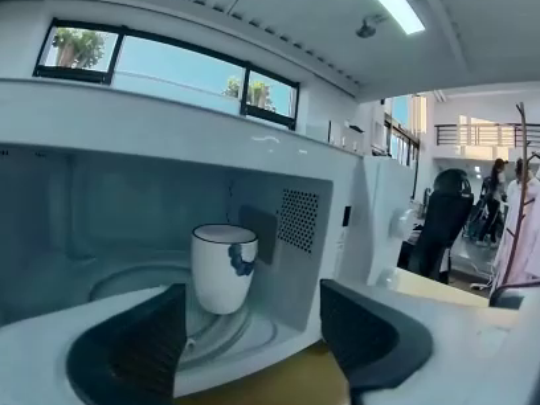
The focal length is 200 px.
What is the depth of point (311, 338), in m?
0.201
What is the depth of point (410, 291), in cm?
35.0
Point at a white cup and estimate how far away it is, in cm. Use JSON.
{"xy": [221, 268], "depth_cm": 19.4}
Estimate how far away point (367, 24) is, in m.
1.406
